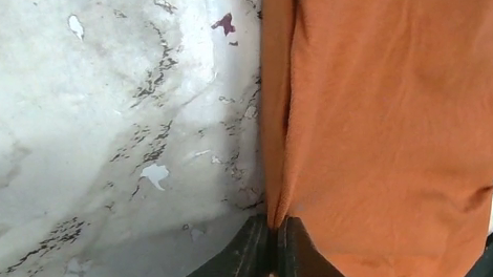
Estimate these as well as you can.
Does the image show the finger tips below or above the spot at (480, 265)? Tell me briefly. The finger tips appear above the spot at (480, 265) in the image.
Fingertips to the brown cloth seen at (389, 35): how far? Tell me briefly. Distance from the fingertips to the brown cloth: 8.4 centimetres.
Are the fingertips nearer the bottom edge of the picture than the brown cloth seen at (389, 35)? Yes.
